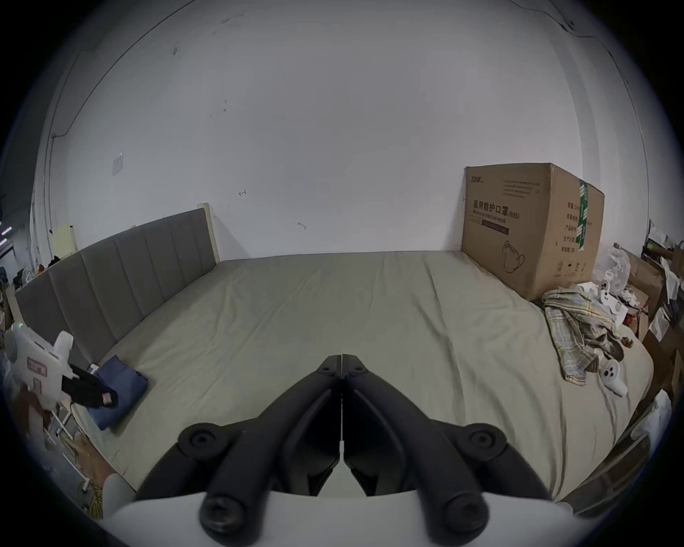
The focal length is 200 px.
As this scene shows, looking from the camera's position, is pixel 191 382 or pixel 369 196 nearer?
pixel 191 382

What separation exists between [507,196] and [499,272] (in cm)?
32.9

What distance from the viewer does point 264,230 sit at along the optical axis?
1073mm

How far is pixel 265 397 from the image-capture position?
12.50 inches

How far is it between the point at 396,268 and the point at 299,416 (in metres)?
0.834

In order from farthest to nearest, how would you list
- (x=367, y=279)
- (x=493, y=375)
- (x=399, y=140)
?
1. (x=399, y=140)
2. (x=367, y=279)
3. (x=493, y=375)

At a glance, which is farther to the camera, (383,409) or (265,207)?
(265,207)

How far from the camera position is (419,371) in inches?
14.08

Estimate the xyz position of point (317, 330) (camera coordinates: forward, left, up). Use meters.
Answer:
(0.505, 0.063, -0.146)

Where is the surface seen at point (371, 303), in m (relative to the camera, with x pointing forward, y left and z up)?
(0.607, -0.090, -0.091)

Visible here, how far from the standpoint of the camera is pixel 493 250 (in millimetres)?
751

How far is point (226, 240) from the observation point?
3.614 feet

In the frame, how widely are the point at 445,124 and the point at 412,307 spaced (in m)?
0.998

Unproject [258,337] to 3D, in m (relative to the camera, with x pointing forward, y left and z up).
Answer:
(0.481, 0.217, -0.165)

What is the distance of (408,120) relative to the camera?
2.670ft

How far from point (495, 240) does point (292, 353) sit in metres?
0.918

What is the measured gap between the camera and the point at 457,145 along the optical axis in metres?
0.841

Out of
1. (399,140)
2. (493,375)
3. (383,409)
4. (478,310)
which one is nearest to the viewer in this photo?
(383,409)

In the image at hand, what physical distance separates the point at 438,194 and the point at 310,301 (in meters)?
0.870

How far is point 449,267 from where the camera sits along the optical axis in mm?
835

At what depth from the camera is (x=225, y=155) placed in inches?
35.37

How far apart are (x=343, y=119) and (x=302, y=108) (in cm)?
22.8

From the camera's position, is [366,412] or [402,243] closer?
[366,412]
